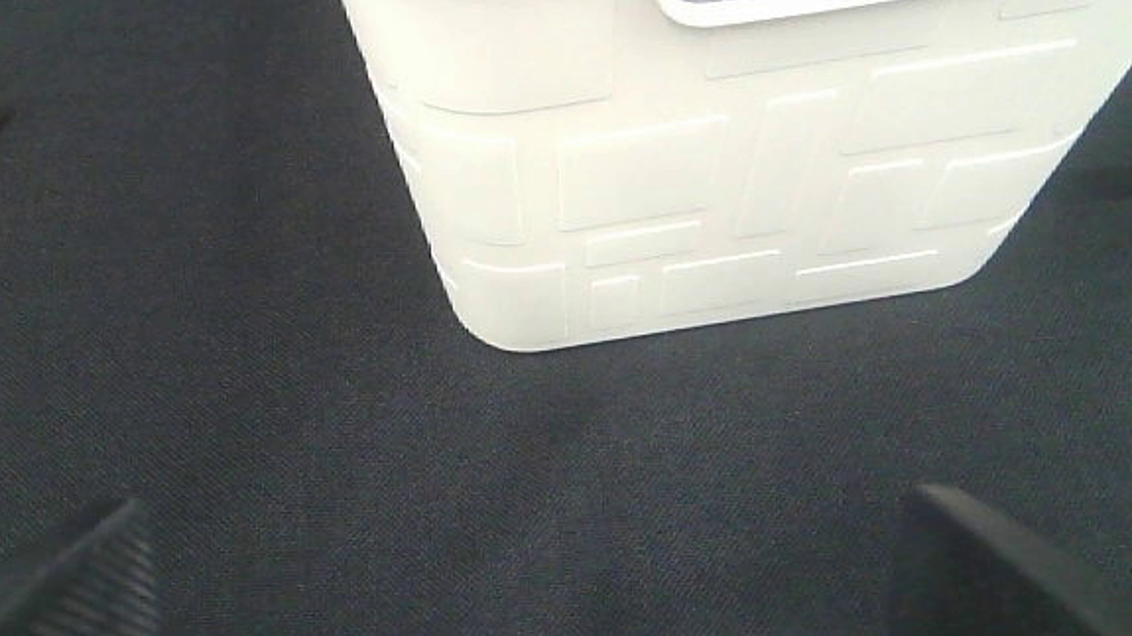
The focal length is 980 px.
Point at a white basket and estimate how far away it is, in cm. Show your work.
Location: (632, 160)
Edges: (396, 145), (1114, 86)
Span in the image = √((1114 − 396)² + (145 − 86)²) = 720 px
Real span ≈ 21.1 cm
Distance = focal length × real span / span in the image = 980 × 21.1 / 720 = 28.7 cm
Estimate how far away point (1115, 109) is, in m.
0.46
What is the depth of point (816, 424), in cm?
37.3
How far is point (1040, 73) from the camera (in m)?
0.28
